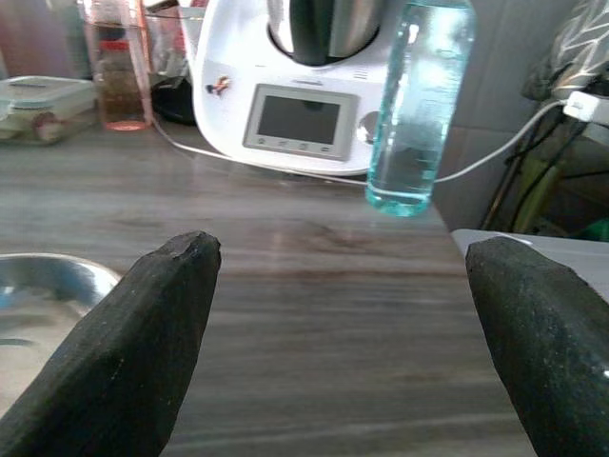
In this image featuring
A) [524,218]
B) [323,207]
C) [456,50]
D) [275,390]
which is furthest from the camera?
[524,218]

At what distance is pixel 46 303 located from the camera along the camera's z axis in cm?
21.4

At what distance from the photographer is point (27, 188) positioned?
15.00 inches

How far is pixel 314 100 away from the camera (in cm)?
44.2

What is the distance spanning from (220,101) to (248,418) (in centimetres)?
36.9

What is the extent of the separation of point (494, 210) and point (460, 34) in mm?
475

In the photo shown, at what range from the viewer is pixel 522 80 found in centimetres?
65.3

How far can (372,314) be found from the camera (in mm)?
250

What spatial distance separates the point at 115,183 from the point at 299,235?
21.3cm

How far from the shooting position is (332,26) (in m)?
0.431

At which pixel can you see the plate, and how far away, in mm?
(38,296), 217 mm

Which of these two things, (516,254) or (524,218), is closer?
(516,254)

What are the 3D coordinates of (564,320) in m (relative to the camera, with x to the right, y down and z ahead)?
(0.044, 0.017, 0.063)

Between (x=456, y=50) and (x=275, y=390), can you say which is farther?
(x=456, y=50)

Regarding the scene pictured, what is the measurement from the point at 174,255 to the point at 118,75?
585 mm

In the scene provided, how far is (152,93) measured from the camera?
60.2cm

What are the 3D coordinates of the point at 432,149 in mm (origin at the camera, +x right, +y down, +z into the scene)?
(124, -65, 362)

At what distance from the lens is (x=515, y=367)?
76 mm
